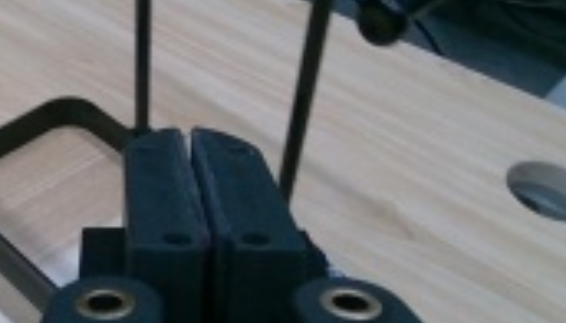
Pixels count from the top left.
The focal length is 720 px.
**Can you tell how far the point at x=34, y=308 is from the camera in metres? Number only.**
0.316

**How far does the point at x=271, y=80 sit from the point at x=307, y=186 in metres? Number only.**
0.099

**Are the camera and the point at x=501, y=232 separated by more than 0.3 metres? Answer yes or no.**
yes

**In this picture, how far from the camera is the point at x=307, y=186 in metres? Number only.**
0.411

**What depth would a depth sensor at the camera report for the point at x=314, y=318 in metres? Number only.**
0.073

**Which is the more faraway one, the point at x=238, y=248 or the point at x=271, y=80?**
point at x=271, y=80

